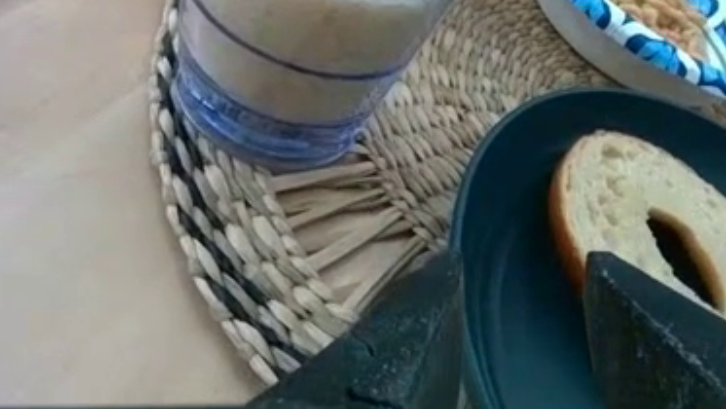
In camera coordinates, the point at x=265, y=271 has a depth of 0.176 m.
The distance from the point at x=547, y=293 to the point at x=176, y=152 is 0.116 m.
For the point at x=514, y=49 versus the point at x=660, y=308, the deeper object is the point at x=514, y=49.
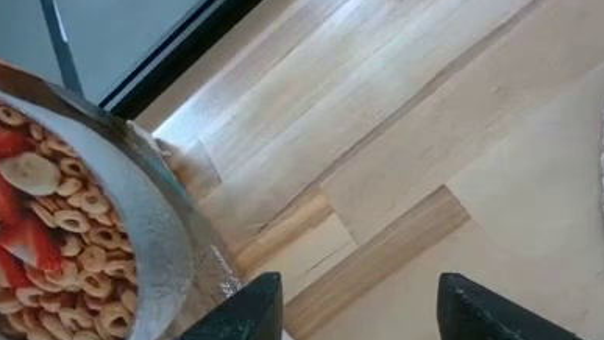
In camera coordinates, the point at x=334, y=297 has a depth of 0.250 m.
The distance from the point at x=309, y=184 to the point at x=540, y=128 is 0.119 m.
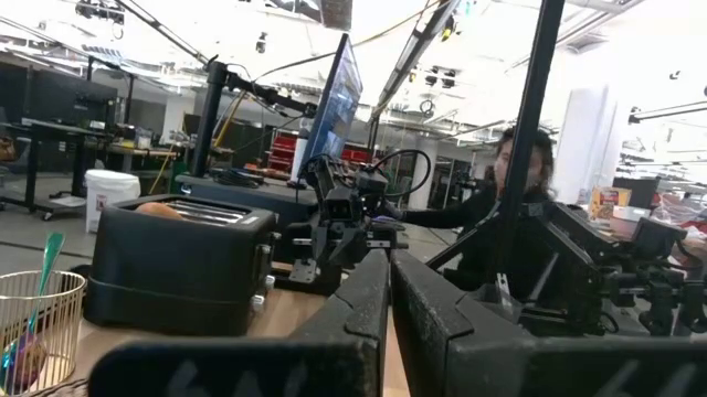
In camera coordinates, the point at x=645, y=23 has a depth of 3.364 m.
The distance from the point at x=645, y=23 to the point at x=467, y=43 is 1.751 m.
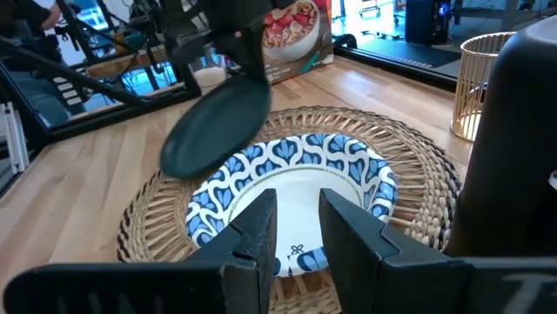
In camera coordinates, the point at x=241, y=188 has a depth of 0.311 m.
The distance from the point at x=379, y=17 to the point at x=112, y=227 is 4.028 m.
